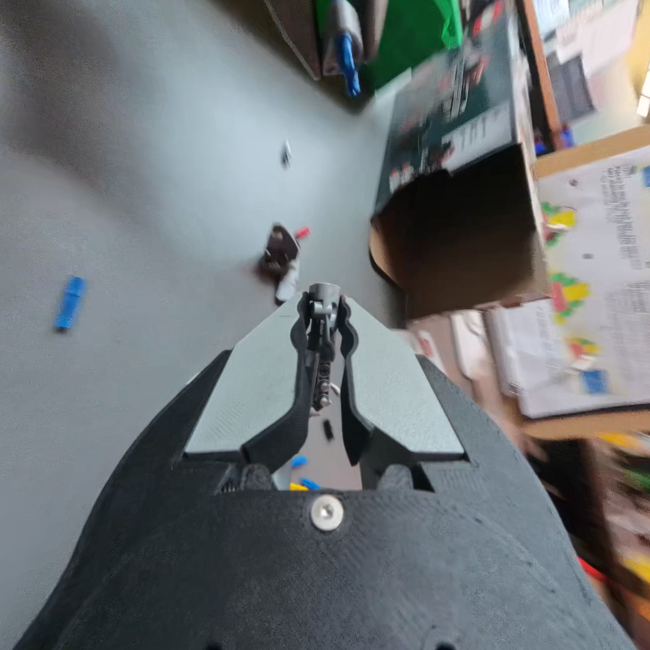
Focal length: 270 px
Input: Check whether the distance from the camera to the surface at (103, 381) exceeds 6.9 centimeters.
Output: Yes.
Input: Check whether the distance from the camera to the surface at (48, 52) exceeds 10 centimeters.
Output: Yes.
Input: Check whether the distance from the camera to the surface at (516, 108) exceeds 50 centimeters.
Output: No.
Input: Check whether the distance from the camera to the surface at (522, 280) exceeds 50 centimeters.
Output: No.
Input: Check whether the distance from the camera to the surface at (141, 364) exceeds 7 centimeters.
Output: Yes.
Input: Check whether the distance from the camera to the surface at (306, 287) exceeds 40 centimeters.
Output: No.
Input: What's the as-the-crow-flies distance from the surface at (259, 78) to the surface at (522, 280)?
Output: 28.7 centimeters.
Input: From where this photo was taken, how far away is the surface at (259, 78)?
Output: 22.5 centimeters.
